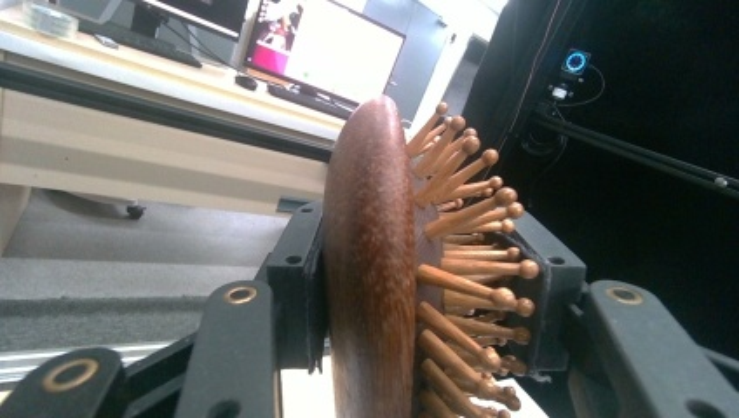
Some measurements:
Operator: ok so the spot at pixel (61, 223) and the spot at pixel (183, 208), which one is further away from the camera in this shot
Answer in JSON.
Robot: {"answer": "spot at pixel (183, 208)"}
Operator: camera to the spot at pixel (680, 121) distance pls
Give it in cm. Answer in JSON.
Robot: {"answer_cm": 103.0}
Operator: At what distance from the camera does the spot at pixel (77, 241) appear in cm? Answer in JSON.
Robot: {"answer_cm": 138.2}
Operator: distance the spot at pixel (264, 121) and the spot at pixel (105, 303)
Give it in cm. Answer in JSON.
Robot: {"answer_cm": 76.2}
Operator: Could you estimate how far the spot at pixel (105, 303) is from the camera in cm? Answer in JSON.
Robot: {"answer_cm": 118.0}
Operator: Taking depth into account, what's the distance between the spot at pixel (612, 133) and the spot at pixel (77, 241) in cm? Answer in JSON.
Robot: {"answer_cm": 188.1}
